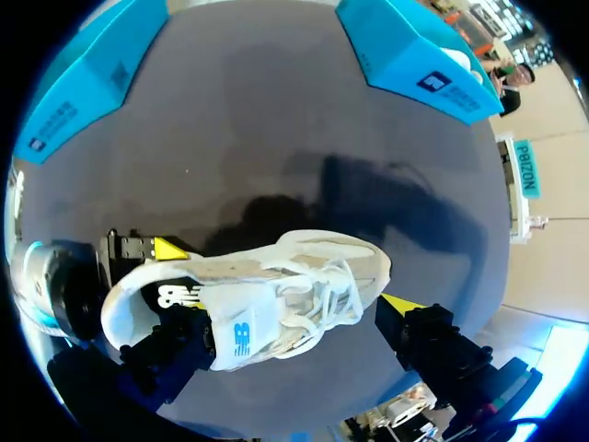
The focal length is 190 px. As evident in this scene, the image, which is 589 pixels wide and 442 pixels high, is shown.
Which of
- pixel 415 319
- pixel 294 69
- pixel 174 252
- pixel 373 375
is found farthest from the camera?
pixel 373 375

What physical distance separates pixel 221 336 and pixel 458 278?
1.450 feet

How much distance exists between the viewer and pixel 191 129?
187mm

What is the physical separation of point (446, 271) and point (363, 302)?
0.823ft

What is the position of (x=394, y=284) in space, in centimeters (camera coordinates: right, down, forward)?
(13.1, 8.8, 26.2)

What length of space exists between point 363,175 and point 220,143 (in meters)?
0.19

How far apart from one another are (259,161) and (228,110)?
0.09m

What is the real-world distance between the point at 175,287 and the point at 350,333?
23.2 cm

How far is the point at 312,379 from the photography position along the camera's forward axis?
230 mm

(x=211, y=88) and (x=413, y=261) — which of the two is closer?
(x=211, y=88)

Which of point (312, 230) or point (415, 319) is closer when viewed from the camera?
point (415, 319)

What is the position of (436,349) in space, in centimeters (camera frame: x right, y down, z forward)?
(4.7, 4.5, 4.8)

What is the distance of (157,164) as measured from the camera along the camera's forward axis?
0.578 feet

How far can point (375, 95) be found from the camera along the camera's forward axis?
0.837 feet

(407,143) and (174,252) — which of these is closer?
(174,252)

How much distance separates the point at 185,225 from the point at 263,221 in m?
0.09

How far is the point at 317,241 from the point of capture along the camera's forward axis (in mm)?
183

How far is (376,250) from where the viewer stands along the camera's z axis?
0.620 feet

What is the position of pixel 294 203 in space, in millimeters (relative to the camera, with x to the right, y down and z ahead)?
(-16, -26, 222)

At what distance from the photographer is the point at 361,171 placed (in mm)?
245

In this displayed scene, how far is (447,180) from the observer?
0.982 ft

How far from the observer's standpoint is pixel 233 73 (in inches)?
7.72

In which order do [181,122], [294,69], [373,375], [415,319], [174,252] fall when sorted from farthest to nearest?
[373,375], [294,69], [181,122], [174,252], [415,319]
